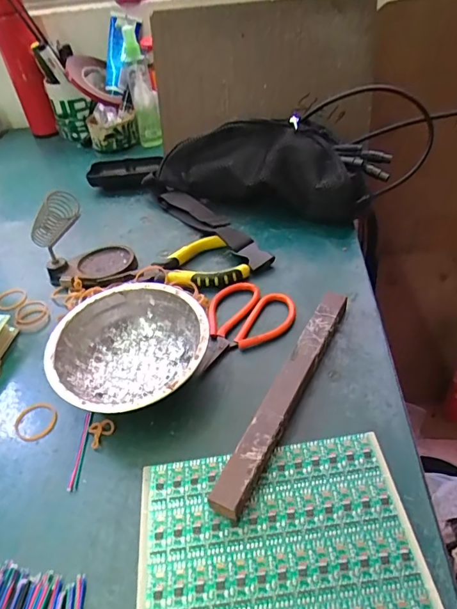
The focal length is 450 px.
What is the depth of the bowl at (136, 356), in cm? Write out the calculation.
Endpoints: (45, 347), (207, 347)
True span ≈ 13.4 cm
Apparent span = 207 − 45 = 162 px
Distance from the camera = focal length × true span / apparent span = 450 × 13.4 / 162 = 37.2 cm
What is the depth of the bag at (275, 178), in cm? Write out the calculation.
Endpoints: (161, 162), (367, 203)
True span ≈ 25.8 cm
Apparent span = √((367 − 161)² + (203 − 162)²) = 210 px
Distance from the camera = focal length × true span / apparent span = 450 × 25.8 / 210 = 55.3 cm
